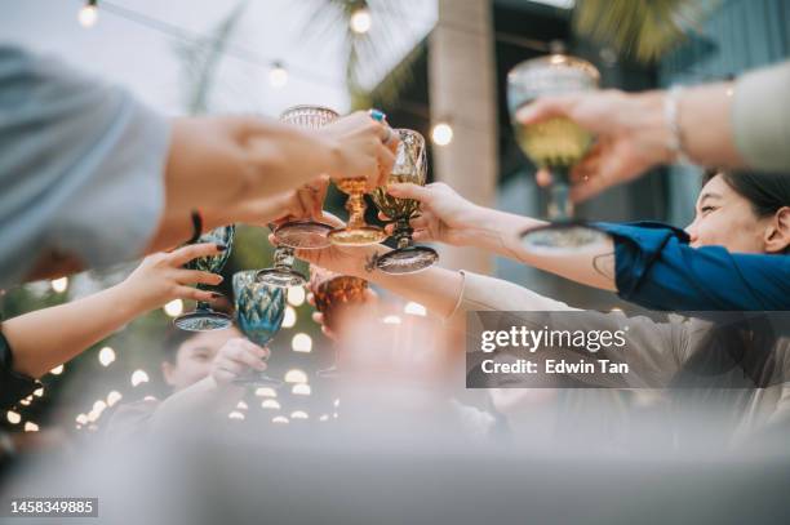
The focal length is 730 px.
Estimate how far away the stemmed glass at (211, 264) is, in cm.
144.8
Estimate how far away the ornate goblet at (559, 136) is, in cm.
96.9
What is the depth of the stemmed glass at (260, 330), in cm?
162.2
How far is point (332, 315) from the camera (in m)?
1.66
